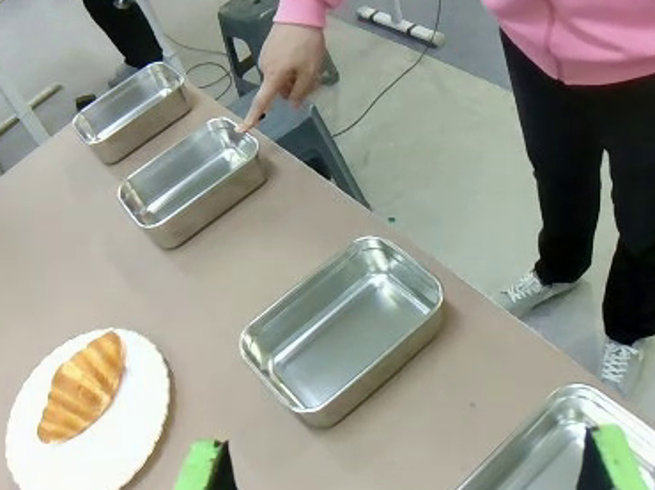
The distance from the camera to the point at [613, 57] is 77.6 cm.
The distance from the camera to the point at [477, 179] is 199.9 cm.
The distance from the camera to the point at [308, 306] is 65.6 cm.
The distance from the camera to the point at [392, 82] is 245.0 cm.
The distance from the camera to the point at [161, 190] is 88.1 cm.
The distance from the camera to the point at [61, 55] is 350.5 cm.
